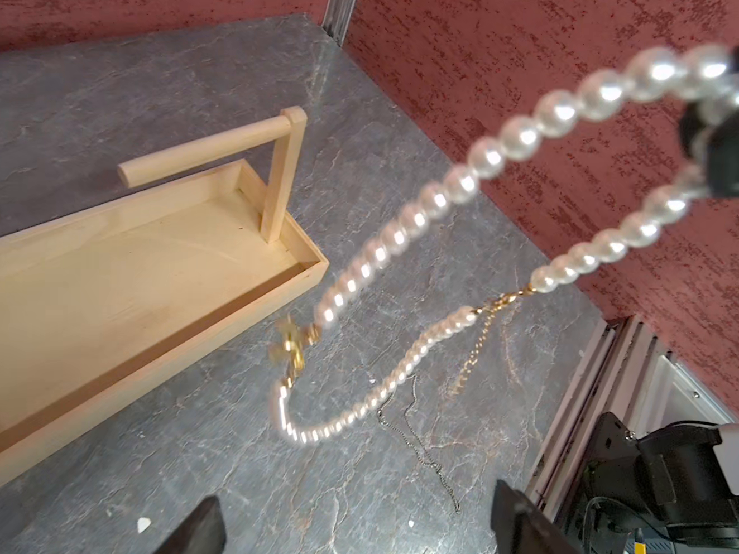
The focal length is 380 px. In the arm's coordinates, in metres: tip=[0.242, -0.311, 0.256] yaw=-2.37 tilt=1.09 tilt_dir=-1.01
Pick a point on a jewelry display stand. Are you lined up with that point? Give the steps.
Jewelry display stand: at (92, 313)
Going straight down, the gripper lands at: (246, 545)
Gap right in the picture ≈ -0.154 m
Gap up in the picture ≈ 0.158 m
Picture right, in the arm's axes = (cos(yaw), sin(yaw)) = (cos(-2.37), sin(-2.37)) = (-0.717, -0.697)
Picture up, in the arm's axes = (-sin(yaw), cos(yaw)) = (0.697, -0.717)
Move = gap right × picture right + gap up × picture up = -0.154 × (-0.717, -0.697) + 0.158 × (0.697, -0.717) = (0.221, -0.006) m
New position = tip + move = (0.242, -0.311) + (0.221, -0.006) = (0.463, -0.317) m
Distance to move = √(0.221² + (-0.006)²) = 0.221 m
Lined up (within 0.02 m)? 0.221 ≥ 0.02, so no
